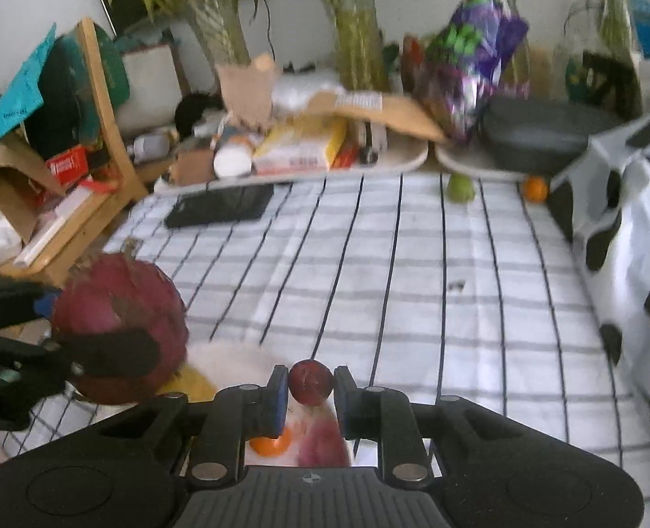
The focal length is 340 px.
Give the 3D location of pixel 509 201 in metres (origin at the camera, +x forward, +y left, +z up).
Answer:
(0.327, -0.198, 0.070)

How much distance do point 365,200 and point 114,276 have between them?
0.29 m

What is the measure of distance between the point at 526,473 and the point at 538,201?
1.123ft

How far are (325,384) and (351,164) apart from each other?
13.69 inches

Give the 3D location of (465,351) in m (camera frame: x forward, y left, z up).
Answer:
(0.220, -0.099, -0.059)

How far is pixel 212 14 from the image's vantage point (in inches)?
16.99

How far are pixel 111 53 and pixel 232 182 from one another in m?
0.73

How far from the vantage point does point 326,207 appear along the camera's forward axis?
0.38 meters

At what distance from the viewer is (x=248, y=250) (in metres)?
0.35

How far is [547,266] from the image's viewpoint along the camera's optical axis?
0.838 feet

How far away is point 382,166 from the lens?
404 millimetres

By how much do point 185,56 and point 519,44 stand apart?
1.00 metres

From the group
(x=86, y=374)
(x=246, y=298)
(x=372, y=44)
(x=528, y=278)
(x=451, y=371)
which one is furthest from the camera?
(x=372, y=44)

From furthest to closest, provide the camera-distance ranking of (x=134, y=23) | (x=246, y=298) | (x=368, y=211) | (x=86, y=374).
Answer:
(x=134, y=23) > (x=368, y=211) > (x=246, y=298) > (x=86, y=374)

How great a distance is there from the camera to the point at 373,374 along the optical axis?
0.22m

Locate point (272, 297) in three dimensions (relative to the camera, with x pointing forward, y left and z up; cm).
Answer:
(29.7, 4.6, -2.9)

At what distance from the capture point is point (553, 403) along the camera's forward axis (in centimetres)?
17.5

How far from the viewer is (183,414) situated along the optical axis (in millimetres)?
77

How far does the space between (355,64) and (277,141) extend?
17.0 centimetres

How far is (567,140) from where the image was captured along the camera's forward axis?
0.27 meters

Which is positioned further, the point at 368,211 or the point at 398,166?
the point at 398,166

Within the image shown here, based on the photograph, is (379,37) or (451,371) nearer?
(451,371)

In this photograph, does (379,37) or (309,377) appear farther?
(379,37)
